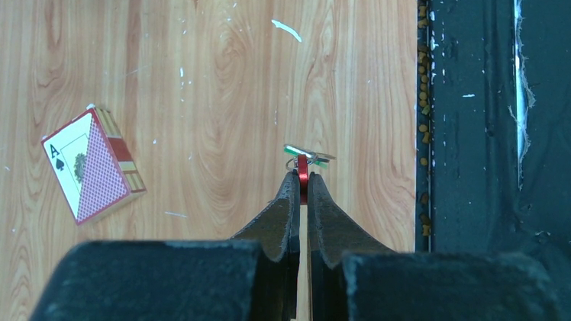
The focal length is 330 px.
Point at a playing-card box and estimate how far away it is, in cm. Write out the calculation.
Pixel: (87, 152)
Opposite edges: (71, 120), (112, 209)
Size in pixels = √((112 - 71)² + (209 - 120)²) = 98 px
Actual size ≈ 9.3 cm
Distance from the camera = focal length × actual size / size in pixels = 330 × 9.3 / 98 = 31.3 cm
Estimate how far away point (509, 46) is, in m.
0.255
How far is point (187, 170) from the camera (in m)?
0.303
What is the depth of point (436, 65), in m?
0.266
